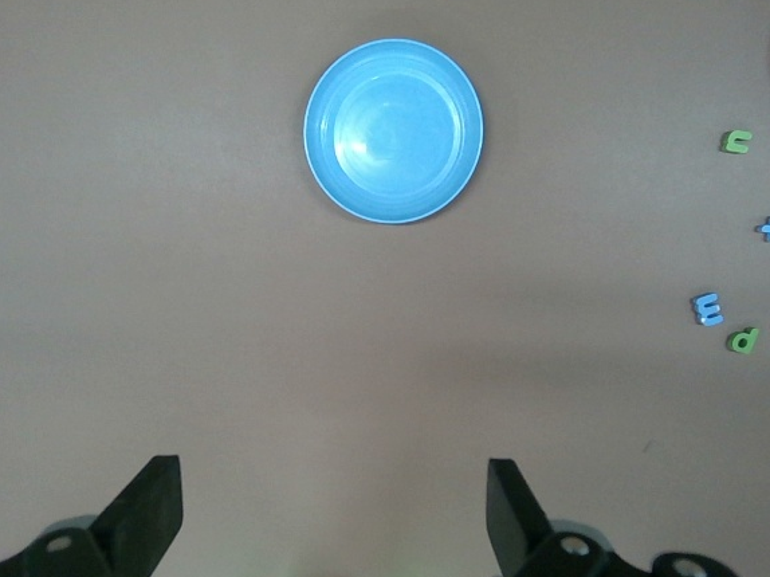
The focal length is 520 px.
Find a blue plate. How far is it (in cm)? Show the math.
Position in the image: (393, 130)
Edges: (393, 39), (393, 223)
Span in pixels = 223 - 39 = 184 px
Real span ≈ 19.9 cm
Distance = focal length · real span / span in pixels = 520 · 19.9 / 184 = 56.2 cm
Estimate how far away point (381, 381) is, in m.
0.649
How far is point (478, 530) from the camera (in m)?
0.674
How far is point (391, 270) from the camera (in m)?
0.627
